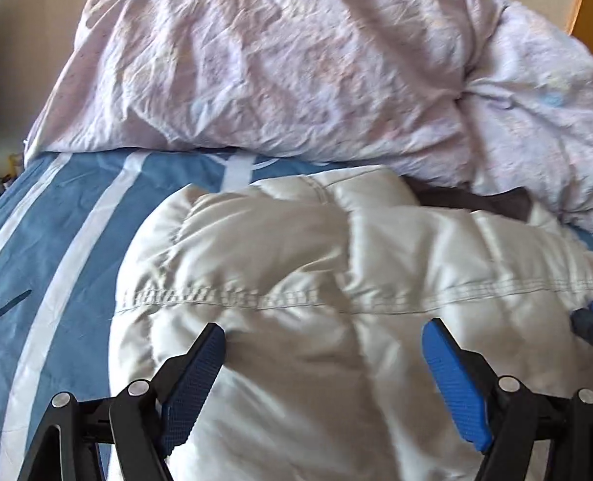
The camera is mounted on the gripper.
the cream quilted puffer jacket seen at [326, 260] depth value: 16 centimetres.
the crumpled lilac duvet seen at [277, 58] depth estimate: 26 centimetres.
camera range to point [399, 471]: 10 centimetres.
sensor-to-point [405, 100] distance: 28 centimetres.
